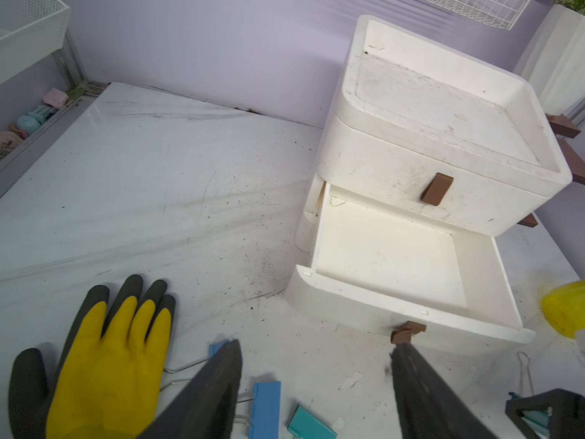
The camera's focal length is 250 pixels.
Taking the top-left corner as the origin, which would have the minimum y pixel coordinate, the small brown handle @ column 441, row 182 or the yellow-and-black rubber glove @ column 100, row 401?
the small brown handle

If you stood beside the camera facing the same way as the lens, which side is the yellow-and-black rubber glove @ column 100, row 401 on, right or left?
left

Suppose the small brown handle @ column 441, row 182 is centered in the frame; which way should the camera turn to center the yellow-and-black rubber glove @ column 100, row 401 instead, left or right?
left

Sliding a ruler held flat across the picture from its bottom edge upward, which of the small brown handle @ column 441, row 182 or the yellow-and-black rubber glove @ column 100, row 401 does the ruler reach first?
the yellow-and-black rubber glove

